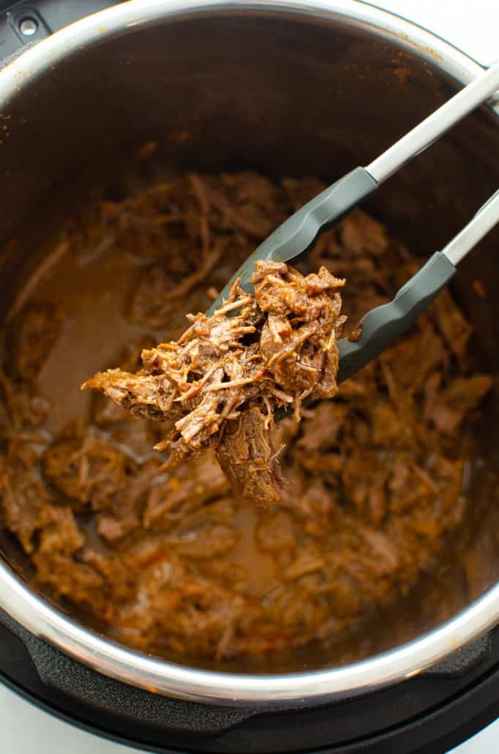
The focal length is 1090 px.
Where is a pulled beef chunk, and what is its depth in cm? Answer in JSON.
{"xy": [241, 374], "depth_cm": 42.7}
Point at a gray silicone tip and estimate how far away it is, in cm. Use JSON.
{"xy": [304, 226], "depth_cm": 42.9}
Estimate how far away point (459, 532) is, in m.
0.555
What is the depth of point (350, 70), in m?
0.491
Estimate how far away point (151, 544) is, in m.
0.557
